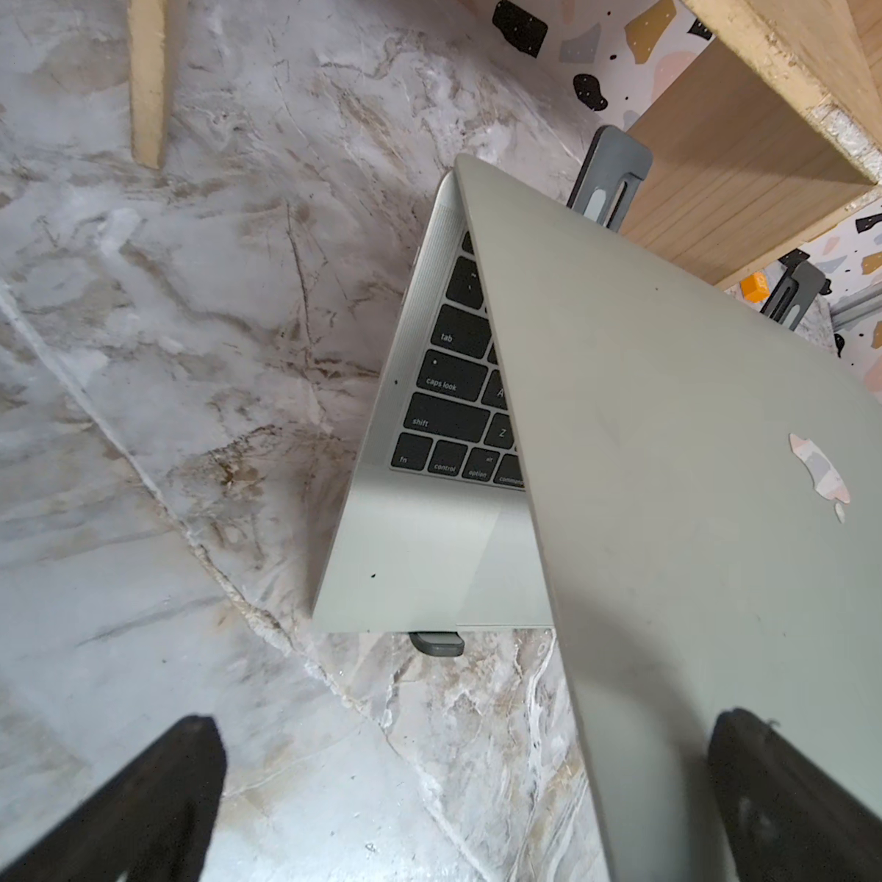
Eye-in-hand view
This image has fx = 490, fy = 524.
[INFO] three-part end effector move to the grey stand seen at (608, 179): right 59 millimeters; up 93 millimeters; forward 176 millimeters
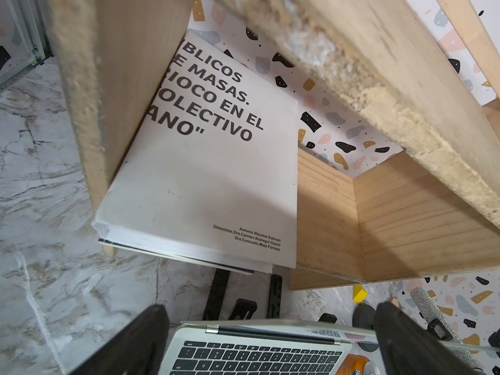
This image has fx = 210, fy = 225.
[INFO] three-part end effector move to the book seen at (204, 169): left 59 millimeters; up 26 millimeters; forward 108 millimeters
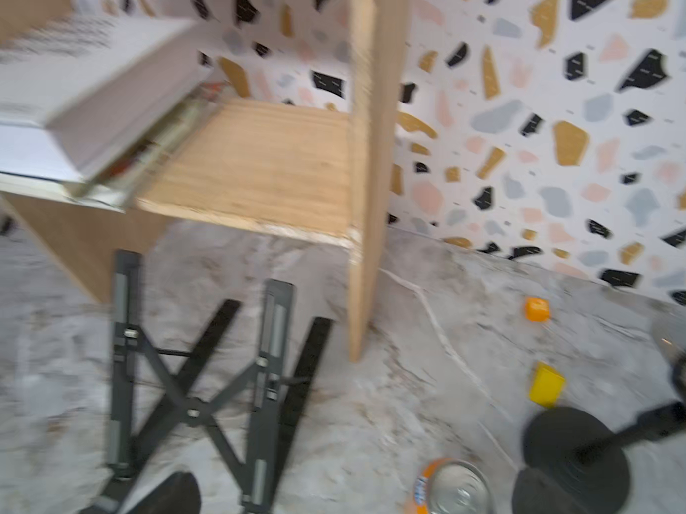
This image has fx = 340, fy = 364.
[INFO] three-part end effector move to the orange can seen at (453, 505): right 73 millimeters; down 165 millimeters; forward 104 millimeters
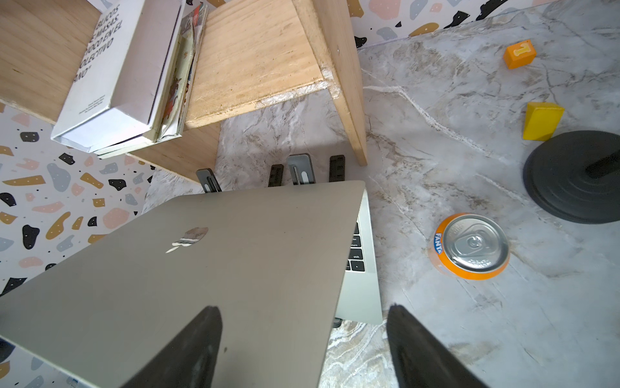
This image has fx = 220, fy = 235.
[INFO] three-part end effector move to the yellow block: right 326 millimeters; up 37 millimeters; forward 251 millimeters
